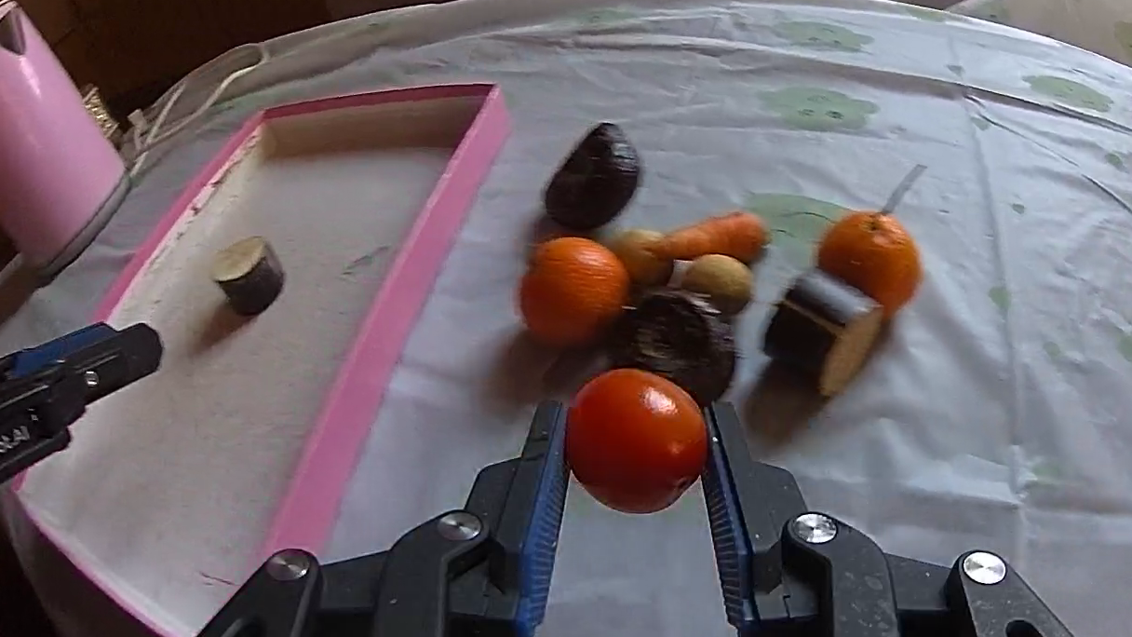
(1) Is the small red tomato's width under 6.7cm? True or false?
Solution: true
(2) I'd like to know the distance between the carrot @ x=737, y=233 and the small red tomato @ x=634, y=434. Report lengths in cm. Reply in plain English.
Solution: Measured point to point, the carrot @ x=737, y=233 and the small red tomato @ x=634, y=434 are 13cm apart.
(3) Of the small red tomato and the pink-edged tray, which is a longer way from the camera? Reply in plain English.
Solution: Depth comparison of the small red tomato and the pink-edged tray: the farther is the pink-edged tray.
